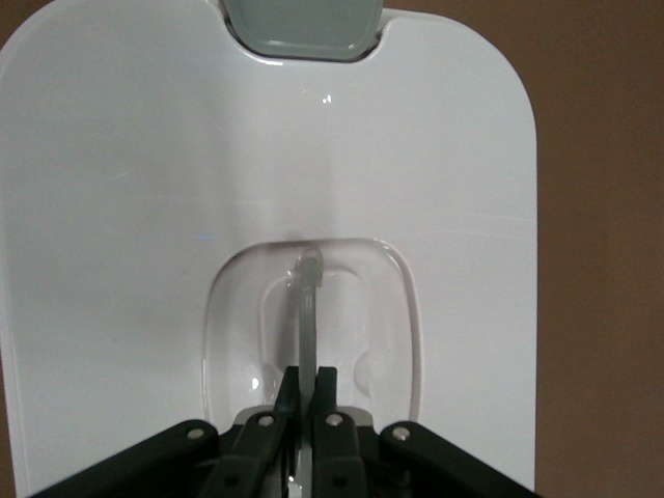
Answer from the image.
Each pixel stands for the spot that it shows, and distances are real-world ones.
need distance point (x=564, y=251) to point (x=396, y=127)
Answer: Roughly 11.4 inches in a straight line.
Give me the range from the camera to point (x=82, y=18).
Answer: Roughly 5.6 inches.
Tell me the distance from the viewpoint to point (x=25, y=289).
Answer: I'd say 5.8 inches.
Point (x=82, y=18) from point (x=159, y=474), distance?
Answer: ~6.0 inches
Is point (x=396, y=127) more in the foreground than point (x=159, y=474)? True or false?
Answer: false
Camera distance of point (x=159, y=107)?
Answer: Maybe 6.0 inches.
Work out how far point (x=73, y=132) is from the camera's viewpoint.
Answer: About 5.7 inches.
